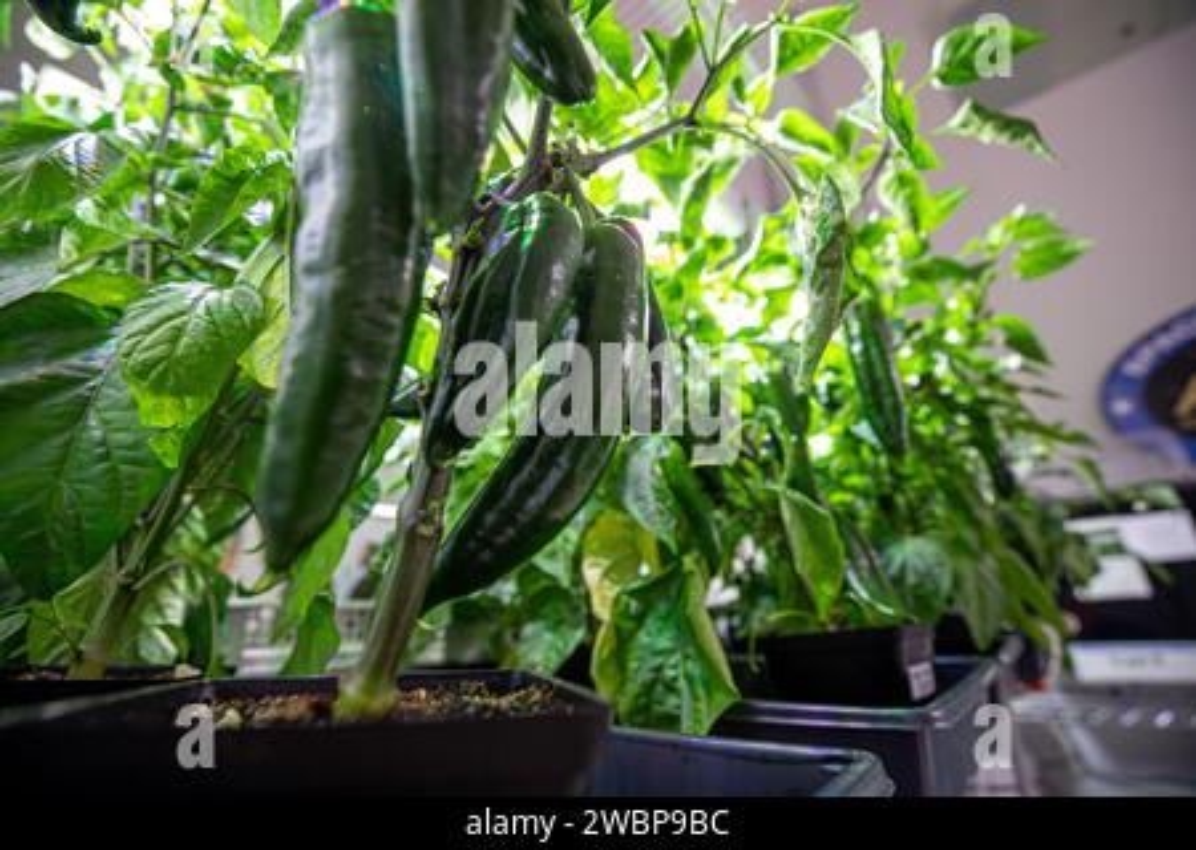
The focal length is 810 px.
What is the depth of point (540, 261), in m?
0.22
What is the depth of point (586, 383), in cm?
23.2
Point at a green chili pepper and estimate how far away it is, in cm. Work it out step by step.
Location: (540, 455)
Edges: (431, 606), (639, 248)
Size in pixels = sqrt((639 - 431)**2 + (606 - 248)**2) = 414 px
True size ~ 11.5 cm
Depth = focal length * true size / size in pixels = 810 * 11.5 / 414 = 22.5 cm
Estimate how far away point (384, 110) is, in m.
0.20
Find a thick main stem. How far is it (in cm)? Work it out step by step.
Location: (399, 596)
Edges: (362, 715), (437, 466)
Size in pixels = sqrt((437 - 362)**2 + (715 - 466)**2) = 260 px
True size ~ 6.8 cm
Depth = focal length * true size / size in pixels = 810 * 6.8 / 260 = 21.2 cm
